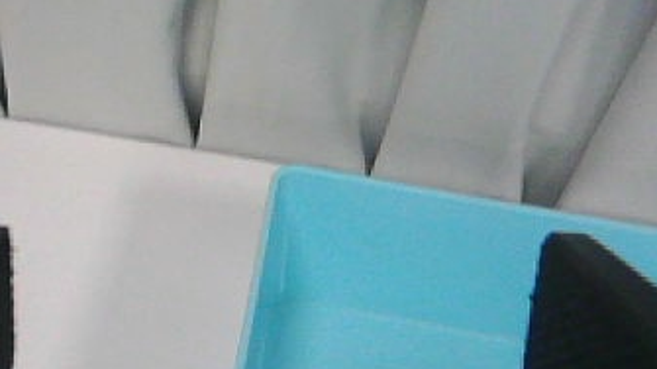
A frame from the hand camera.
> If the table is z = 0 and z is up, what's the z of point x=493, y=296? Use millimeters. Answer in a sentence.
Relative to the table, the height of point x=493, y=296 is 38 millimetres.
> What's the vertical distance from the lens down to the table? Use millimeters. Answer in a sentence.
The lens's height over the table is 460 millimetres.
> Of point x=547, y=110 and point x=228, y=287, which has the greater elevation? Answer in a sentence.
The one that's higher is point x=547, y=110.
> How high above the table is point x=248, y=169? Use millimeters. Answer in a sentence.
Measured up from the table, point x=248, y=169 is at 0 millimetres.
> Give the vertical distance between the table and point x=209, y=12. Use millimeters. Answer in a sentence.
Point x=209, y=12 is 114 millimetres above the table.
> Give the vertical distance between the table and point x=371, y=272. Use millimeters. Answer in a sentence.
Point x=371, y=272 is 38 millimetres above the table.
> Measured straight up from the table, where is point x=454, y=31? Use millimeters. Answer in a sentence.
Point x=454, y=31 is 143 millimetres above the table.
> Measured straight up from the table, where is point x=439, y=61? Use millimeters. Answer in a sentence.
Measured up from the table, point x=439, y=61 is at 119 millimetres.
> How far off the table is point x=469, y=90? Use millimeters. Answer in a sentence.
Measured up from the table, point x=469, y=90 is at 101 millimetres.
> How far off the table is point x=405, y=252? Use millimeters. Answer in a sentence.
Point x=405, y=252 is 59 millimetres above the table.
